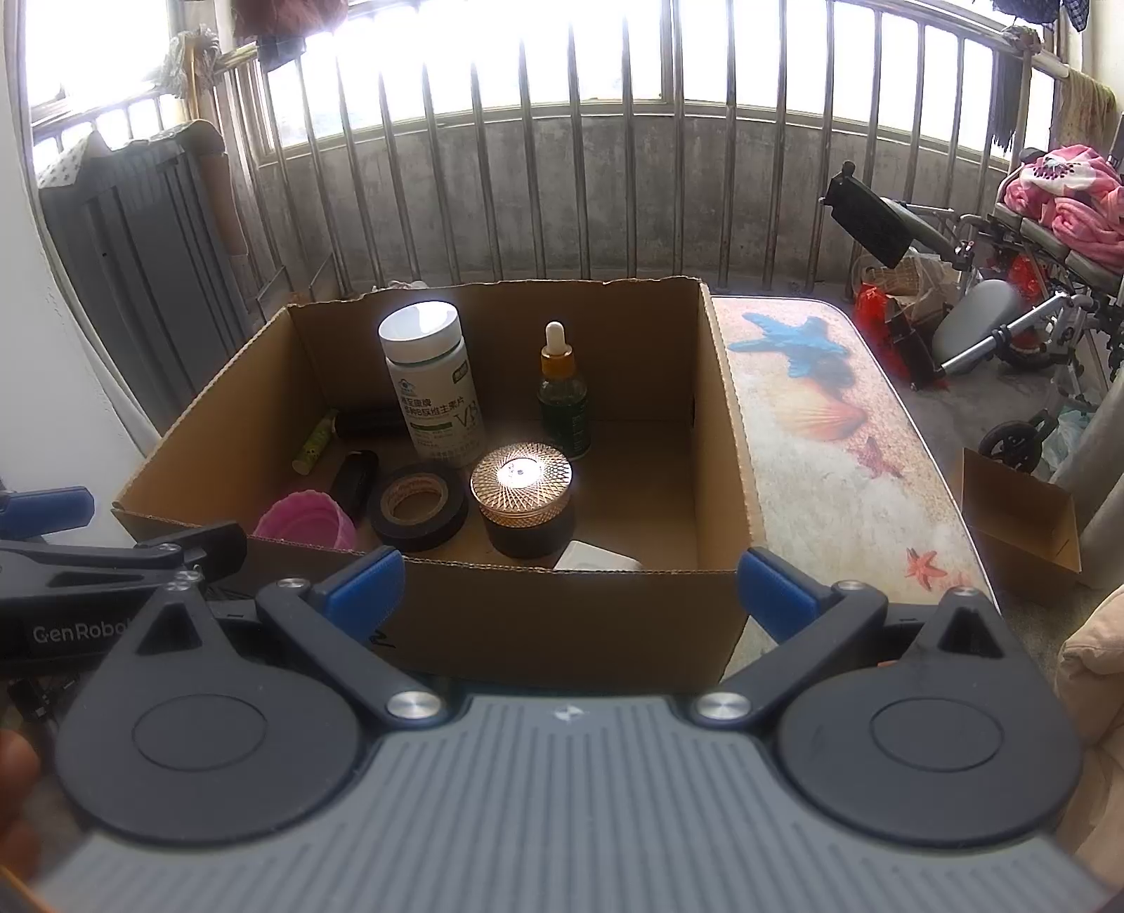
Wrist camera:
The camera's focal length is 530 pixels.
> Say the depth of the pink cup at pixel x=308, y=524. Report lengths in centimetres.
Around 31.8 centimetres.
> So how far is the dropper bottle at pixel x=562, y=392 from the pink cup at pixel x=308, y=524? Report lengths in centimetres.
Around 19.2 centimetres.
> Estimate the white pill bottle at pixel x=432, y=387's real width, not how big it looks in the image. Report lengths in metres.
Around 0.052 metres.
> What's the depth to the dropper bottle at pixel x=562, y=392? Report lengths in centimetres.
Around 33.9 centimetres.
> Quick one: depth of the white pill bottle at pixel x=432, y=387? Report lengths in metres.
Around 0.324 metres.
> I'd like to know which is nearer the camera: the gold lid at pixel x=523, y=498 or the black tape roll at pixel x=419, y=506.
The gold lid.
